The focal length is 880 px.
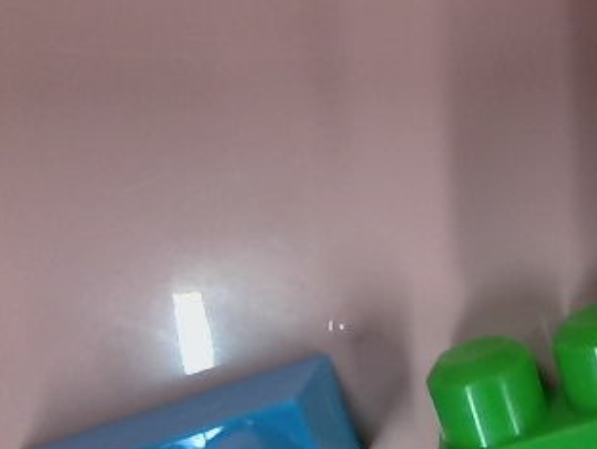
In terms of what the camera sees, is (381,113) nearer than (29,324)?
Yes

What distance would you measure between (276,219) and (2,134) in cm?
7.8

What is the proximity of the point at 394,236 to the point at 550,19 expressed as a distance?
2.71 inches

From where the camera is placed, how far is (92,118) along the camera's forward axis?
0.813 ft

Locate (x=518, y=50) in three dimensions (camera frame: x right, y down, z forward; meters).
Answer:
(0.056, -0.045, 0.222)

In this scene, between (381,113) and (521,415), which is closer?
(521,415)

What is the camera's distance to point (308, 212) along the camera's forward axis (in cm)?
23.8

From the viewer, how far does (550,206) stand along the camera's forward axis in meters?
0.225

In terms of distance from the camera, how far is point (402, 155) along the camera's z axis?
0.760 feet

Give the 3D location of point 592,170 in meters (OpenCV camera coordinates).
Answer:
(0.076, -0.014, 0.222)

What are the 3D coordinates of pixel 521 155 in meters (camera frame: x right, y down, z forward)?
(0.058, -0.018, 0.225)

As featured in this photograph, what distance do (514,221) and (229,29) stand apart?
0.090 meters

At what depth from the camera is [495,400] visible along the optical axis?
0.206 meters

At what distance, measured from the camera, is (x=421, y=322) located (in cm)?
23.5

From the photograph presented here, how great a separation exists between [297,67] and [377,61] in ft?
0.069

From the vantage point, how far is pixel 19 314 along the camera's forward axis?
258mm

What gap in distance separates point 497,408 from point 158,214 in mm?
105

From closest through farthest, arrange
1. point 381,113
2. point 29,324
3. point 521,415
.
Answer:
1. point 521,415
2. point 381,113
3. point 29,324

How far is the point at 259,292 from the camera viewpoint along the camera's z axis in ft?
0.799

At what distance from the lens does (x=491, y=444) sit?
0.204m

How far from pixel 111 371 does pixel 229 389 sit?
36 mm

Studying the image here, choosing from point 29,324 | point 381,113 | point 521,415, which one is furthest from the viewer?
point 29,324

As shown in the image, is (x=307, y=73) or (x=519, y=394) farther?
(x=307, y=73)
